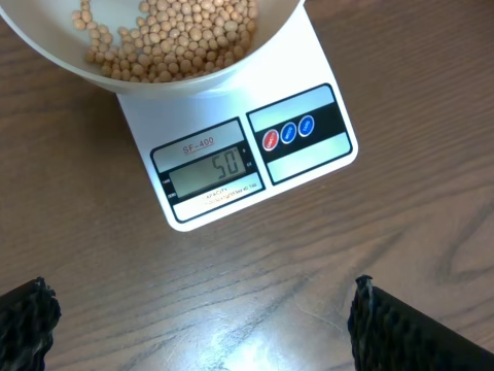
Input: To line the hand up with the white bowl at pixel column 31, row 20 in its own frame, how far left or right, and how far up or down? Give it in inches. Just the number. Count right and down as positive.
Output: (-3.6, -2.9)
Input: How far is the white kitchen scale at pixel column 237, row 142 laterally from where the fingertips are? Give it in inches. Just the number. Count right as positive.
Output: 0.9
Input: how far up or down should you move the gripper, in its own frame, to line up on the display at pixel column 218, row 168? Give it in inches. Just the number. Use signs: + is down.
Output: 0.9
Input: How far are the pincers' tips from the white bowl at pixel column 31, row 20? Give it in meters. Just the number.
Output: 0.173
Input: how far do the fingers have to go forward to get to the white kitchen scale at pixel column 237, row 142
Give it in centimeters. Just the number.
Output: 15.9
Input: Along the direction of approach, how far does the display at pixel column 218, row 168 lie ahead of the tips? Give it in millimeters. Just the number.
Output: 149
